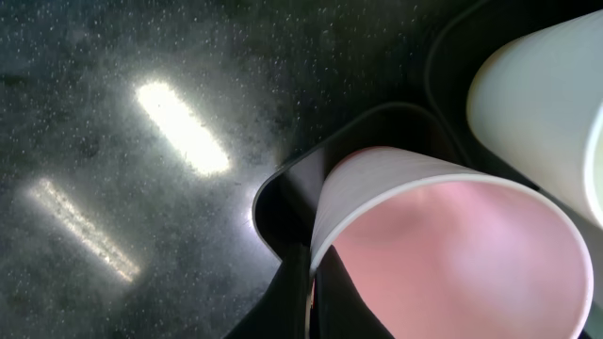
Estimate the camera's range to the spot at column 86, row 301. Report lengths in mm.
Answer: 191 mm, roughly.
How far back from the lens is the spot at column 278, row 303? Report lengths in mm.
Answer: 67 mm, roughly.
Would the spot at column 435, row 44 be more than 200 mm from the camera in this shot?
Answer: no
Please report the distance between the lens and the spot at column 196, row 201. Report lengths in mm.
Answer: 176 mm.
How long would a straight line from the spot at column 443, row 49 to the spot at column 278, row 303 be? Report lengths in mm.
Answer: 152 mm or so.
